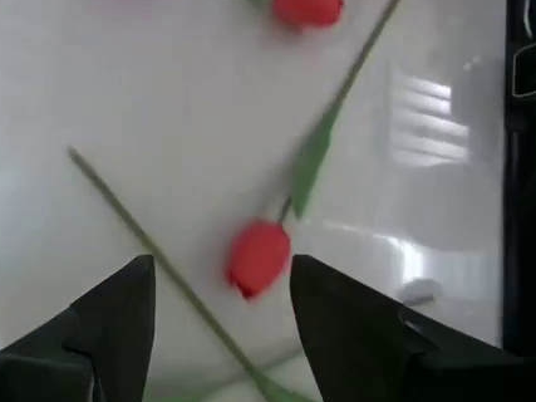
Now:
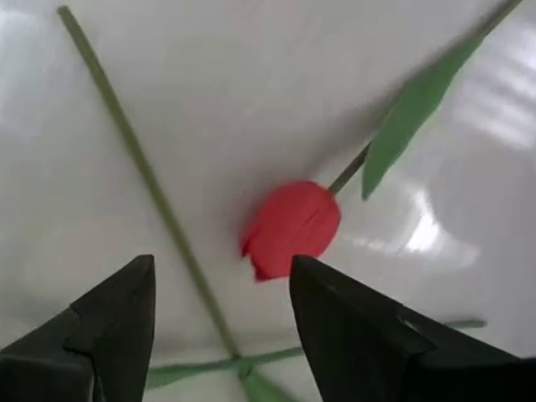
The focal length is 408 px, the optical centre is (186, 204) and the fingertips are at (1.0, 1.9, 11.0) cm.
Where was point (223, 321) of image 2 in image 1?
[232, 342]
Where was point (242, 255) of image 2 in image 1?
[231, 284]
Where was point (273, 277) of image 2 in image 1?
[256, 290]
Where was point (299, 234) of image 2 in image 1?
[265, 254]
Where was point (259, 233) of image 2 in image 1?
[237, 262]
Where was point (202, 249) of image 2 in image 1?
[199, 287]
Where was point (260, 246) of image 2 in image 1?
[241, 273]
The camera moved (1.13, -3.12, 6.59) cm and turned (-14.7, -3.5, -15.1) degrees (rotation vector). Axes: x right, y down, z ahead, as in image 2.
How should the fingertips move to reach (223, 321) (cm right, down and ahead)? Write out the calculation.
In image 1: (232, 342)
Lens distortion: small
Corrected for the turn = (232, 342) rotated by (14.7, 3.5, 15.1) degrees = (232, 244)
Disparity in y = 244 − 321 = -77 px
Pixels from centre = 244 − 204 = 40 px
Depth = (focal length × move down − pixels from centre × move ahead) ÷ disparity = (408 × (-3.12) − 40 × 6.59) ÷ (-77) = (-1272.96 − 263.6) ÷ (-77) = -1536.56 ÷ (-77) = 20.0 cm
Right of the camera = (x − centre x) × depth ÷ focal length = (223 − 186) × 20.0 ÷ 408 = 1.8 cm
Down from the camera = (y − centre y) × depth ÷ focal length = (321 − 204) × 20.0 ÷ 408 = 5.7 cm
From the fingertips = (right, down, depth) − fingertips = (1.8, 5.7, 20.0) − (1.0, 1.9, 11.0) = (0.8, 3.8, 9.0) cm
Would closing now pinch that exact spot? no
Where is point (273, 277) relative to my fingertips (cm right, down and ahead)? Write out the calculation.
In image 1: (256, 290)
Lens distortion: small
Corrected for the turn = (256, 290) rotated by (14.7, 3.5, 15.1) degrees = (269, 204)
Disparity in y = 204 − 277 = -73 px
Pixels from centre = 204 − 204 = 0 px
Depth = (focal length × move down − pixels from centre × move ahead) ÷ disparity = (408 × (-3.12) − 0 × 6.59) ÷ (-73) = (-1272.96 − 0) ÷ (-73) = -1272.96 ÷ (-73) = 17.4 cm
Right of the camera = (x − centre x) × depth ÷ focal length = (273 − 186) × 17.4 ÷ 408 = 3.7 cm
Down from the camera = (y − centre y) × depth ÷ focal length = (277 − 204) × 17.4 ÷ 408 = 3.1 cm
From the fingertips = (right, down, depth) − fingertips = (3.7, 3.1, 17.4) − (1.0, 1.9, 11.0) = (2.7, 1.2, 6.4) cm
Would closing now pinch that exact spot? no
